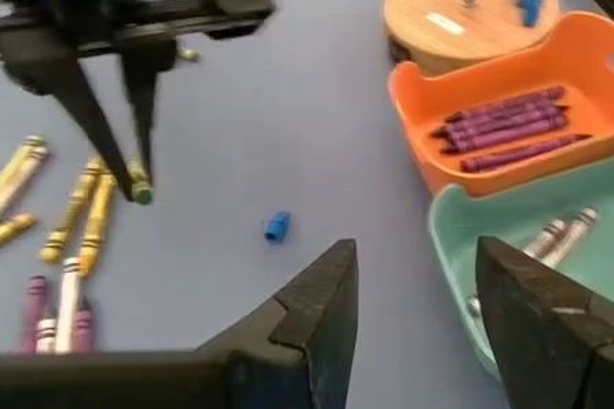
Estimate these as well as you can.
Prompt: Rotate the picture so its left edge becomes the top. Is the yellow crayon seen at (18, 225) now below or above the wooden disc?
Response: above

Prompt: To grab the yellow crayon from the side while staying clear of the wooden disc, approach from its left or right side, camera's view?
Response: left

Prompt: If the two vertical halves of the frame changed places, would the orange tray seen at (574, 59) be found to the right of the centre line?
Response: no

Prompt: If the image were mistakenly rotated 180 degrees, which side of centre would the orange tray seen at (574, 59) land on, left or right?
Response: left

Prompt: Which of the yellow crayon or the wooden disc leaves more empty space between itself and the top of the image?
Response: the yellow crayon

